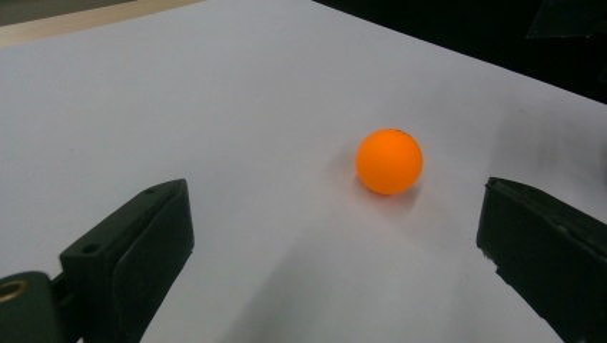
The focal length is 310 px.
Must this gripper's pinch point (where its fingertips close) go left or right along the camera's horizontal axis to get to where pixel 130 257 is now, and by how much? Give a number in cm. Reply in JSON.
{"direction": "left", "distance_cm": 4.5}

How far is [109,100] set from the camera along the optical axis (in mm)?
235

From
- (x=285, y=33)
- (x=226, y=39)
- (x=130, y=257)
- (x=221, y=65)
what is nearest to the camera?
(x=130, y=257)

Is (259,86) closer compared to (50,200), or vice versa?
(50,200)

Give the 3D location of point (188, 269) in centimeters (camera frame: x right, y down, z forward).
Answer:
(-5.6, 4.8, 15.1)

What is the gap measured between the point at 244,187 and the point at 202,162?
3.5cm

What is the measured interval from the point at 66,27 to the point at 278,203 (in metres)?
0.344

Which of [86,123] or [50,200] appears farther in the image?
[86,123]

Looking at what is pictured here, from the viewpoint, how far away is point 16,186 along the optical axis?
17.3 cm

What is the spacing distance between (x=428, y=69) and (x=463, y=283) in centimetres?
24.9

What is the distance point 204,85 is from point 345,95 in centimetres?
12.4

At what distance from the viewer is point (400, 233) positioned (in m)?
0.181

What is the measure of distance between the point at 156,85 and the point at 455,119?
25.9 cm

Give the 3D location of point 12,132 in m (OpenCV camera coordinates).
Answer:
(-0.190, -0.026, 0.201)

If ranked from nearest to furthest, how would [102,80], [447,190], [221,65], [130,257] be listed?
[130,257] < [447,190] < [102,80] < [221,65]

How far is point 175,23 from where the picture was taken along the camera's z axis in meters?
0.345

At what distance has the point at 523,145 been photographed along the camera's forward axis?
0.257 m

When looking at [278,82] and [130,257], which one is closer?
[130,257]

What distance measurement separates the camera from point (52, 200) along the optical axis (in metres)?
0.169

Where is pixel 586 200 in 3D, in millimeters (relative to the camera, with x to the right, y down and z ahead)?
(201, 21, 220)

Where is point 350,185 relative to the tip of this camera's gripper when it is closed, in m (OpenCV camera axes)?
(0.021, 0.001, 0.090)

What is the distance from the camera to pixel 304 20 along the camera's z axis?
15.50 inches

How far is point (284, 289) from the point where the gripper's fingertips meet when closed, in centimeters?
6.4

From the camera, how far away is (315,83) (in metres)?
0.288

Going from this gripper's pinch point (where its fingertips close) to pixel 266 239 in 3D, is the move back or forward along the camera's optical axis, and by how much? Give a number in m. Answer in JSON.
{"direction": "forward", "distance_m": 0.054}

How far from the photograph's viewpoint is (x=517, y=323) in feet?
0.497
